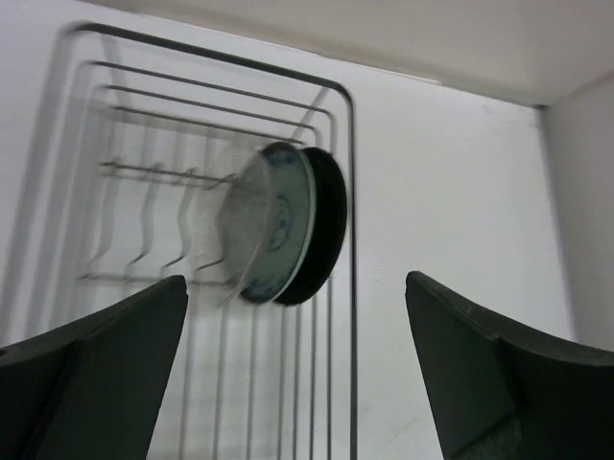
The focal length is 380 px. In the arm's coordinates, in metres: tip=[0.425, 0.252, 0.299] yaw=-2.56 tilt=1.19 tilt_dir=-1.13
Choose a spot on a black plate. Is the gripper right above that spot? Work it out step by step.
Black plate: pixel (318, 263)
Going straight down, the gripper lands at: (222, 323)
Offset right in the image ≈ 0.060 m
Offset up in the image ≈ 0.040 m
Image right, in the arm's axes = (cos(yaw), sin(yaw)) = (cos(-2.56), sin(-2.56)) = (-0.836, -0.549)
Image up, in the arm's axes = (-sin(yaw), cos(yaw)) = (0.549, -0.836)
Move = offset right * image right + offset up * image up = 0.060 * (-0.836, -0.549) + 0.040 * (0.549, -0.836) = (-0.028, -0.066) m
Target = tip + move = (0.425, 0.252) + (-0.028, -0.066) = (0.397, 0.186) m
Distance to move = sqrt((-0.028)^2 + (-0.066)^2) = 0.072 m
Lined up (within 0.02 m)? 0.072 >= 0.02, so no
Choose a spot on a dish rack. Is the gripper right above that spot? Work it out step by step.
Dish rack: pixel (150, 125)
Going straight down, the gripper lands at: (222, 323)
Offset right in the image ≈ -0.091 m
Offset up in the image ≈ 0.208 m
Image right, in the arm's axes = (cos(yaw), sin(yaw)) = (cos(-2.56), sin(-2.56)) = (-0.836, -0.549)
Image up, in the arm's axes = (-sin(yaw), cos(yaw)) = (0.549, -0.836)
Move = offset right * image right + offset up * image up = -0.091 * (-0.836, -0.549) + 0.208 * (0.549, -0.836) = (0.190, -0.124) m
Target = tip + move = (0.425, 0.252) + (0.190, -0.124) = (0.615, 0.128) m
Distance to move = sqrt(0.190^2 + (-0.124)^2) = 0.227 m
Lined up (within 0.02 m)? 0.227 >= 0.02, so no
